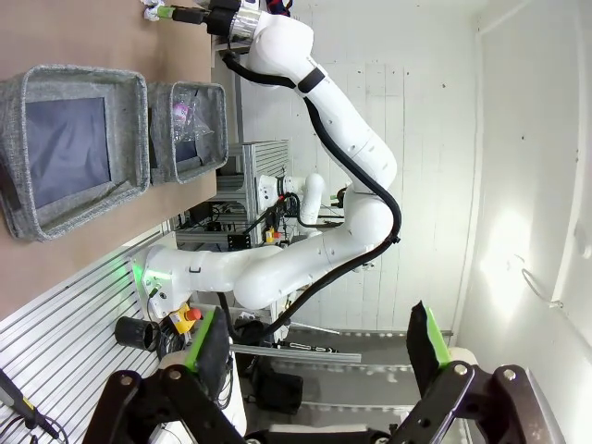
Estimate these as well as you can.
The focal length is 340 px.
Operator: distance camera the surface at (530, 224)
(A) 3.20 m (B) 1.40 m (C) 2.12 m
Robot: C
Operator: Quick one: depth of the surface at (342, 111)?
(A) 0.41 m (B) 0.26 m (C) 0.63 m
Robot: C
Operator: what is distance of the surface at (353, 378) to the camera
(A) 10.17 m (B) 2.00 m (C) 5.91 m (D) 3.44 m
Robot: D
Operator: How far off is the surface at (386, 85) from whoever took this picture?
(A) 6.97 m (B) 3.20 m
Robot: B
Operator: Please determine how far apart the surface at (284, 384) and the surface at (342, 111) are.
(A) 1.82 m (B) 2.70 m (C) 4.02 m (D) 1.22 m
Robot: B
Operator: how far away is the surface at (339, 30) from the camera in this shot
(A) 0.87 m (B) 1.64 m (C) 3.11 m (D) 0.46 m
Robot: C
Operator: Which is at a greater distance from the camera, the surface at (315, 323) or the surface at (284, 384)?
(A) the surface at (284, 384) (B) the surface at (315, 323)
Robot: B
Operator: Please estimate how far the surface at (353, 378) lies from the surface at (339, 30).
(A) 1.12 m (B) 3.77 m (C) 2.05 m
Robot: B
